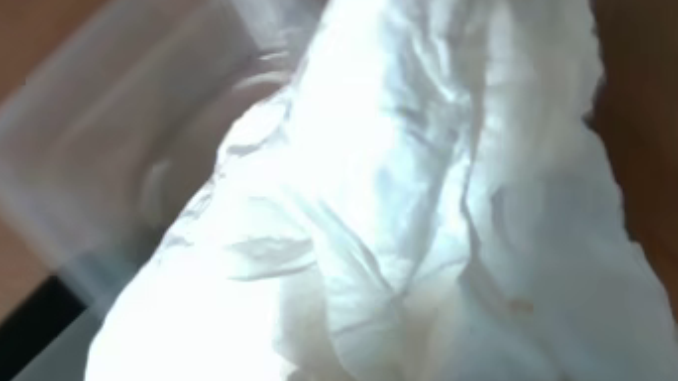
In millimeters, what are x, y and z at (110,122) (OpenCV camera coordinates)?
(-115, -35, 343)

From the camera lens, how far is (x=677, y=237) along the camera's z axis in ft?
1.03

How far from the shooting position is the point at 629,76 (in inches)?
12.90

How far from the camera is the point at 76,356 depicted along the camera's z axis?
327 millimetres

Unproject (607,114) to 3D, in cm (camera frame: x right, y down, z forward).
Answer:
(14.1, -4.0, 32.5)

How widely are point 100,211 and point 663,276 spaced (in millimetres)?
286

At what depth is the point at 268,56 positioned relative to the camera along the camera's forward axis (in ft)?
1.12

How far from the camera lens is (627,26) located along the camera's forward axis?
332 mm

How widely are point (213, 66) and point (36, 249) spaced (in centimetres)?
12.6

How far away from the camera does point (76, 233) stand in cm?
33.5

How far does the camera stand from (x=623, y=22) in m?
0.33

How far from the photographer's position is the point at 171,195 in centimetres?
33.5

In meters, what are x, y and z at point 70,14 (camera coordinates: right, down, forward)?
(-0.139, -0.092, 0.353)

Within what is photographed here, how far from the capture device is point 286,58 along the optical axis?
34.0cm
